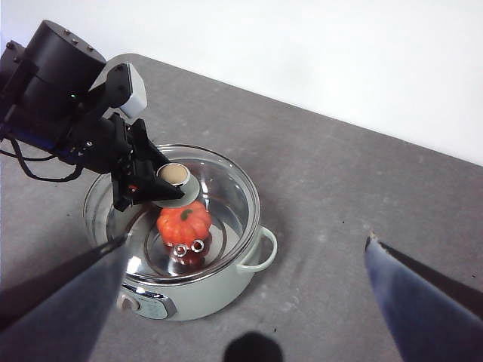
(1) In this photo, which way must the orange pumpkin seen at 182,225 travel vertically to reach the pot seen at 170,286: up or down?
Solution: down
(2) Which side should the gripper move toward to decrease its distance from the lid seen at 227,194?
Solution: left
(3) To line the gripper up with the pot seen at 170,286 along the image's horizontal axis, should it move left or right?
Solution: left
(4) Holding the gripper in place, does the orange pumpkin seen at 182,225 have to shift left to align with it horizontally? Reply YES or NO.
Solution: NO
(5) The pot seen at 170,286 won't move. To reach it, does the lid seen at 227,194 go up or down in the image?
Solution: down
